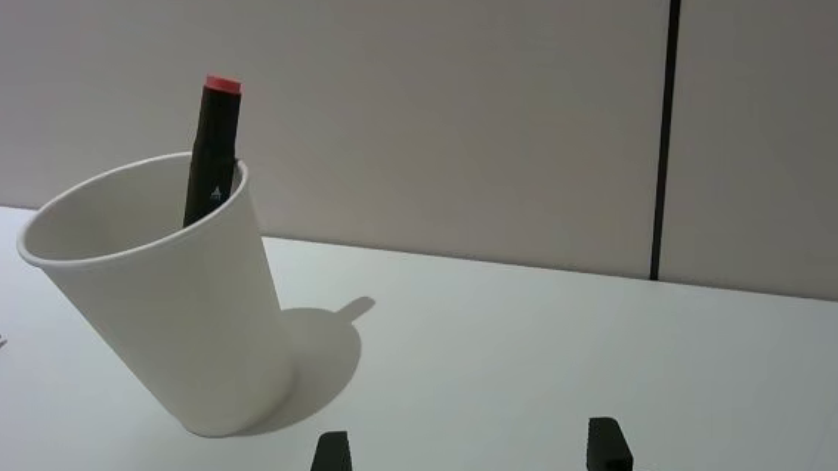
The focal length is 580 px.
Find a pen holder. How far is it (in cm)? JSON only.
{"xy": [181, 301], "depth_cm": 22.9}
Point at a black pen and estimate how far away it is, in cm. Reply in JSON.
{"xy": [213, 148], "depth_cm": 24.5}
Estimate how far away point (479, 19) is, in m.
0.28
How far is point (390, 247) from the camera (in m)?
0.41
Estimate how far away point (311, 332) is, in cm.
34.6
